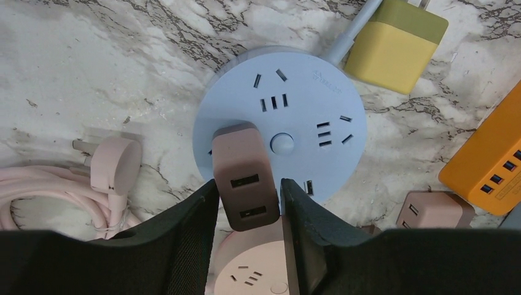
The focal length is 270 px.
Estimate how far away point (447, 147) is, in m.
0.215
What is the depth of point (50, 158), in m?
0.180
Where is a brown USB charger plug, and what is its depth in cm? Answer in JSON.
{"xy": [437, 209], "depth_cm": 20.9}
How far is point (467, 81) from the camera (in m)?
0.192
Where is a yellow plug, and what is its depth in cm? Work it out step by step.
Location: (399, 39)
Opposite edges: (365, 24), (429, 61)
Span in pixels = sqrt((429 - 365)^2 + (61 - 24)^2) = 74 px
Actual span: about 4.4 cm
Distance = focal length * actual span / span in pixels = 270 * 4.4 / 74 = 16.1 cm
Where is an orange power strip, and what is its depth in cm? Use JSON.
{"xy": [480, 173], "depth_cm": 19.5}
